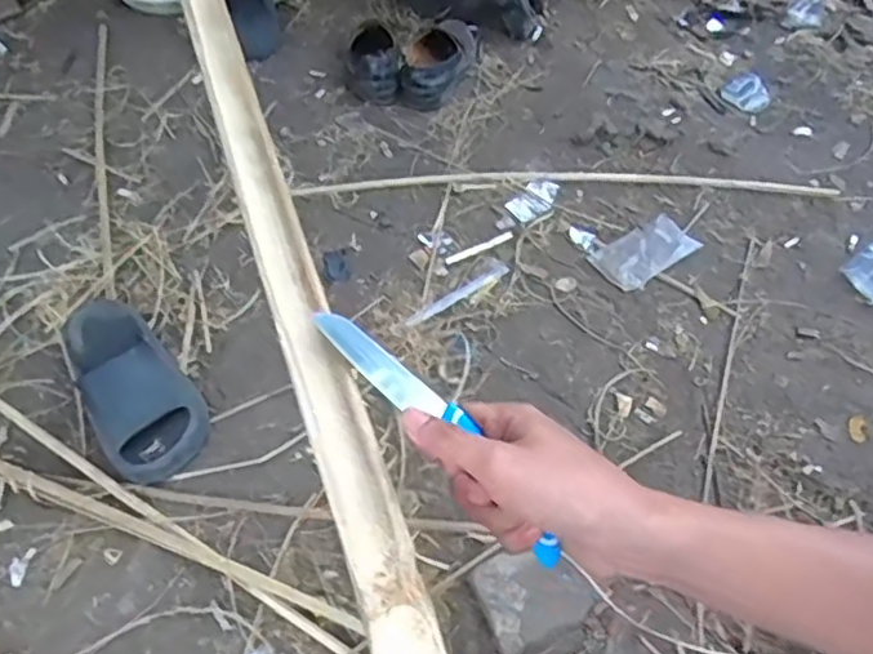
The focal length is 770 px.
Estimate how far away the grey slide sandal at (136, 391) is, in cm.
95.5
